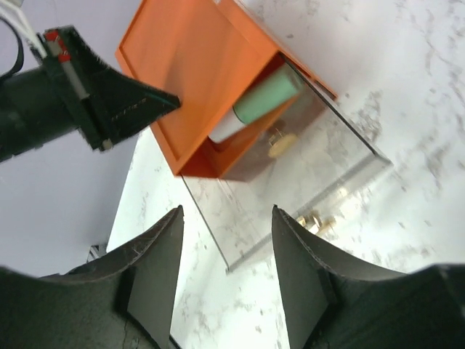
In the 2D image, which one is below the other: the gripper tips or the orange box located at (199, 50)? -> In the 2D image, the gripper tips are below the orange box located at (199, 50).
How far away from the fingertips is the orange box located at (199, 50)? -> The fingertips are 21.3 centimeters from the orange box located at (199, 50).
